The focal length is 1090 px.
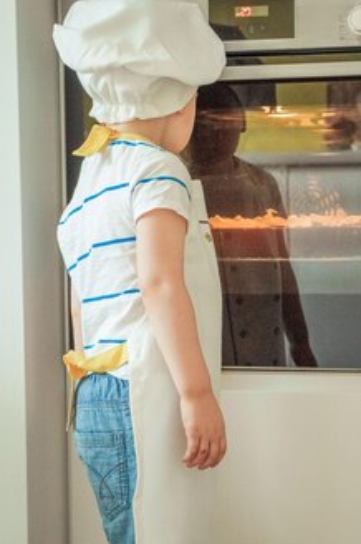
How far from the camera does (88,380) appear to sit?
167 centimetres

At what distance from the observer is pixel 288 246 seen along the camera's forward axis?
1973mm

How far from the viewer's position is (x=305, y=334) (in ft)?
6.47

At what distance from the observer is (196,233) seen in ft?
5.42

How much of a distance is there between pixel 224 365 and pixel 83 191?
1.65 feet

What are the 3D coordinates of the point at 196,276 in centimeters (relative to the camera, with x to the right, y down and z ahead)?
(2, 1, 165)

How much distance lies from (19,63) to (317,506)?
0.94 metres

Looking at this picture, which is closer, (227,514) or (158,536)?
(158,536)

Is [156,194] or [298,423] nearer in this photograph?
[156,194]

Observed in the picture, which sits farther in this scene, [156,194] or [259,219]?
[259,219]

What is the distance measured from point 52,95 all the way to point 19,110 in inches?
6.5

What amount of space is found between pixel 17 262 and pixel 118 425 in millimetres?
432

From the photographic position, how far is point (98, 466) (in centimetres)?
166

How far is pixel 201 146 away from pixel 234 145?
63mm

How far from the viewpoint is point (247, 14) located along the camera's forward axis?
1.98m

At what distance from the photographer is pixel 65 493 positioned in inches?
83.6

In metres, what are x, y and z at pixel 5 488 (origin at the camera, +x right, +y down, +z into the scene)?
(-0.31, 0.38, 1.94)

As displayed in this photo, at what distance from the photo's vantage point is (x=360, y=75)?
1915 millimetres

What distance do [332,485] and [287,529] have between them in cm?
12

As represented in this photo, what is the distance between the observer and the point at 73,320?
190 cm

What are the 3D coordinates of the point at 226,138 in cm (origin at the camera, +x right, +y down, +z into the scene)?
(8, -24, 200)
